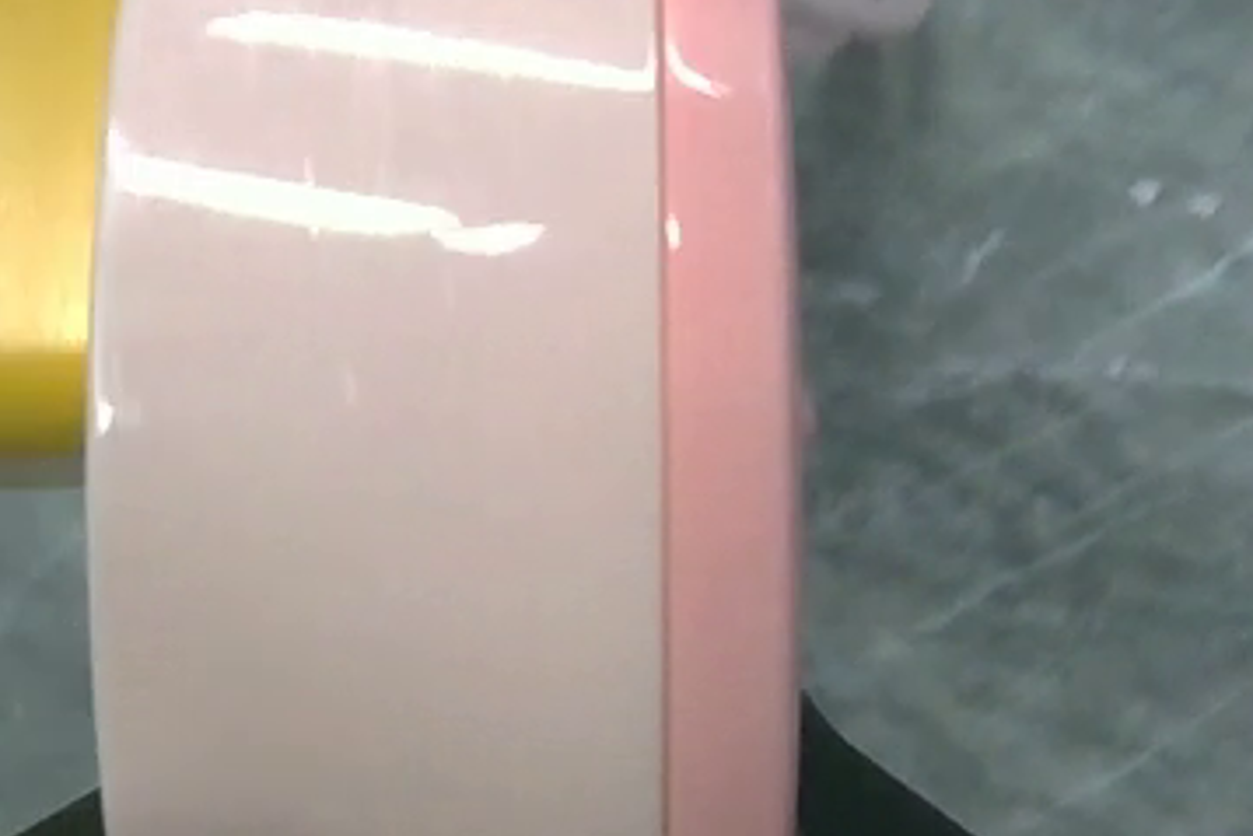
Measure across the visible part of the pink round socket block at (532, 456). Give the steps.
True size ≈ 3.2 cm
Endpoints: (89, 456), (792, 456)
Size in pixels = 792 - 89 = 703 px
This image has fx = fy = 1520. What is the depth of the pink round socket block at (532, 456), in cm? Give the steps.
Depth = focal length * true size / size in pixels = 1520 * 3.2 / 703 = 6.9 cm
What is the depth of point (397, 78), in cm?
7.0
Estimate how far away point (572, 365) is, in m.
0.07
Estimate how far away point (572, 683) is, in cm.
6.8
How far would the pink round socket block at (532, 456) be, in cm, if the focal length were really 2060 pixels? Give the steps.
Depth = focal length * true size / size in pixels = 2060 * 3.2 / 703 = 9.4 cm
